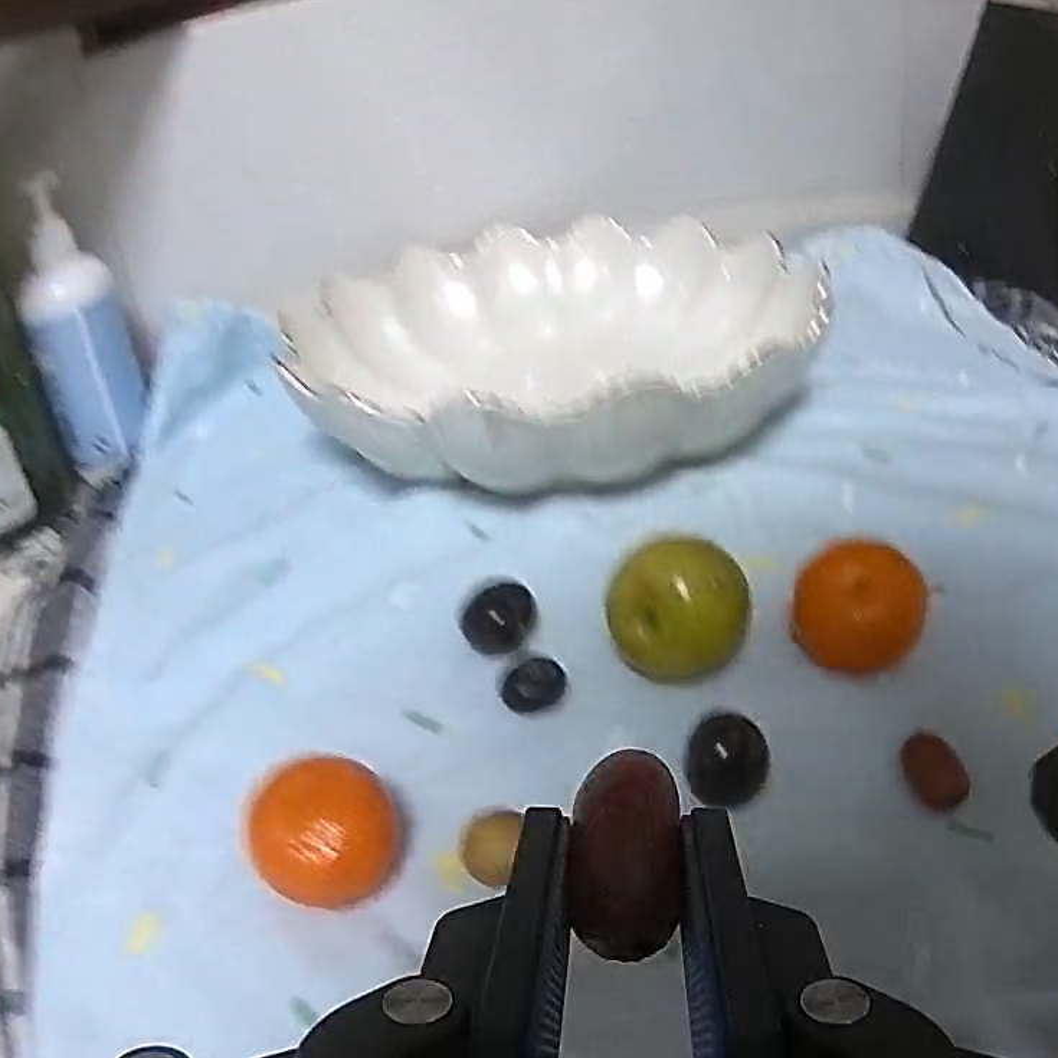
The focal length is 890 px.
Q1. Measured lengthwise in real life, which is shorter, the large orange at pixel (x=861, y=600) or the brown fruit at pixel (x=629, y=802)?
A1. the brown fruit

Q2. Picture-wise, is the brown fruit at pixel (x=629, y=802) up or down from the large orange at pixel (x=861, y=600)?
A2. down

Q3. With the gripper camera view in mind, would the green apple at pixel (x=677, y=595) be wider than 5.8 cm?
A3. no

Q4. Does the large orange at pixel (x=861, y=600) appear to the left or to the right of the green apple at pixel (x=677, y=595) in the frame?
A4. right

